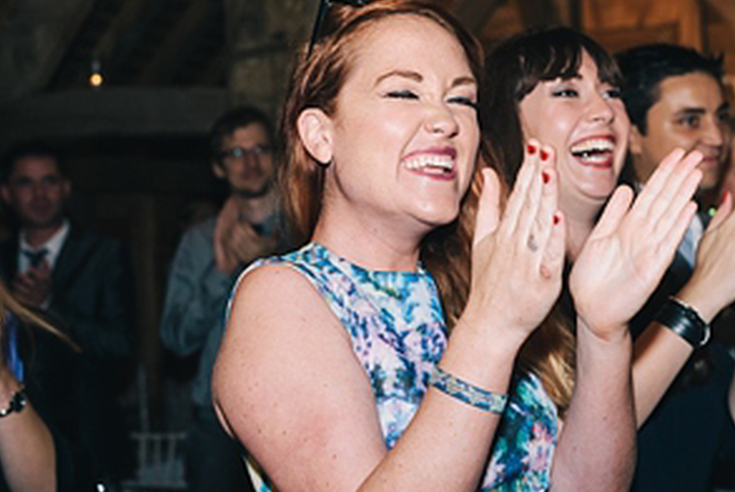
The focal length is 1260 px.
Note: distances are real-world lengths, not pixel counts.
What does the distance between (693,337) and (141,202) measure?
741 cm

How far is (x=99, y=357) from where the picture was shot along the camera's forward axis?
3.98m

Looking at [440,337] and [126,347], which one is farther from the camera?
[126,347]

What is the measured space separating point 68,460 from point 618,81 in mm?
1149

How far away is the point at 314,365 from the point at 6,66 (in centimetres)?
546

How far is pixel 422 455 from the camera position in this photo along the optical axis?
106 cm

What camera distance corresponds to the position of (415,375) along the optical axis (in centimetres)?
127

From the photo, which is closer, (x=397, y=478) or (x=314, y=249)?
(x=397, y=478)

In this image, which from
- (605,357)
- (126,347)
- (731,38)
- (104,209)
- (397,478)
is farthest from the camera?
(104,209)

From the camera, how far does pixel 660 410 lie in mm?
1744

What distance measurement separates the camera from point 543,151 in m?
1.15

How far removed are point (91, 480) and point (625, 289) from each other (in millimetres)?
1362

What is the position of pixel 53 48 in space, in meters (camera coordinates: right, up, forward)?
(-1.52, 0.95, 6.17)

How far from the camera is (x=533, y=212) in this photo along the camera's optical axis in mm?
1100

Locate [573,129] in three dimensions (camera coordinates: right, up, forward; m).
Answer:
(0.28, 0.16, 1.72)

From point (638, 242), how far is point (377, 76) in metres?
0.31

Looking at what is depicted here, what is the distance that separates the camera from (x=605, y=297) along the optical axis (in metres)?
1.21

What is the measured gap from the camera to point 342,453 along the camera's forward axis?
1.12 m

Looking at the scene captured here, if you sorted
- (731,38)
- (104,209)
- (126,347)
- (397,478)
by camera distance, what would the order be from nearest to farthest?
(397,478), (126,347), (731,38), (104,209)

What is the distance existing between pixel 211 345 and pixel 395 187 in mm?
2379

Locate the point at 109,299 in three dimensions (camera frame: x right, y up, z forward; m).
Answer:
(-0.83, -0.17, 4.10)

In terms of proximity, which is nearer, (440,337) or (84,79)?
(440,337)

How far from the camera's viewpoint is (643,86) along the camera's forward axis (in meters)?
2.28
